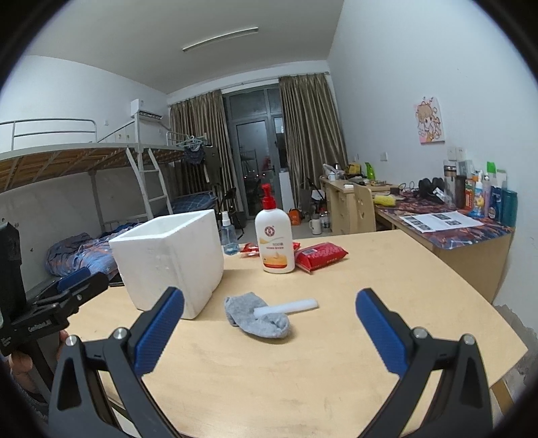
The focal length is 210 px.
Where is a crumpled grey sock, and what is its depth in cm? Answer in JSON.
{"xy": [257, 315], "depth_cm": 31.2}
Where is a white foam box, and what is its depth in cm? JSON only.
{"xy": [168, 256], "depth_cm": 28.8}
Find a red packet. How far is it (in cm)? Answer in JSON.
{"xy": [320, 256], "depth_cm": 45.1}
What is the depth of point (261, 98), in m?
3.472
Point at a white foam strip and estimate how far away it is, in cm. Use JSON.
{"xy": [285, 307], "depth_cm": 32.3}
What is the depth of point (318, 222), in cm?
283.5
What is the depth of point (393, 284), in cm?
34.1
